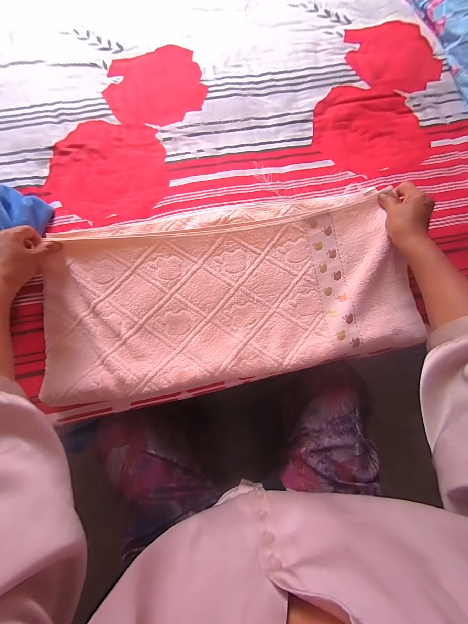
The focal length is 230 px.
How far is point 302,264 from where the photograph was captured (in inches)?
17.46

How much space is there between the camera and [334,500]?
265mm

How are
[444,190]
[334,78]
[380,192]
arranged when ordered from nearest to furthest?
[380,192] → [444,190] → [334,78]

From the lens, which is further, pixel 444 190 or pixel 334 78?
pixel 334 78

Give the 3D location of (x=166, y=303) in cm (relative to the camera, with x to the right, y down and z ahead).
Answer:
(-12.6, -1.6, 42.6)

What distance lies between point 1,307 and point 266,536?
432mm

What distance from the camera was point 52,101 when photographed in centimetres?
54.7

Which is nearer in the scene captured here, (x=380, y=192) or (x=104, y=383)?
(x=104, y=383)

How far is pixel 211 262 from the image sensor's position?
17.23 inches

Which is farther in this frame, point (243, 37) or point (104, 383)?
point (243, 37)

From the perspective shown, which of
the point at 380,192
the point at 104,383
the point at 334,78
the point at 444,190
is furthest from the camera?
the point at 334,78

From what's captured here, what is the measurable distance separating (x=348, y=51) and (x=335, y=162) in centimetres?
33.3

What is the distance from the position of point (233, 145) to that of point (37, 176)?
0.441m

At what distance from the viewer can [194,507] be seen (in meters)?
0.413

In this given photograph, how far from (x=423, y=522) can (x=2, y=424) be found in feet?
1.363

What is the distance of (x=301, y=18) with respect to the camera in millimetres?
616

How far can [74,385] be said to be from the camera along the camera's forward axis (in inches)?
15.32

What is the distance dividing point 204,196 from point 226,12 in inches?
22.91

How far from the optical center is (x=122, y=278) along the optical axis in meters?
0.430

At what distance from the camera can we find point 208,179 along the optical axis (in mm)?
504

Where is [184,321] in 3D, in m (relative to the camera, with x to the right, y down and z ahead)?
(-0.092, 0.018, 0.424)

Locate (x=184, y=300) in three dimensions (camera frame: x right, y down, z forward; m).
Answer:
(-0.092, -0.021, 0.427)

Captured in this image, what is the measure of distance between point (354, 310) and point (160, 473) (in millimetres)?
462
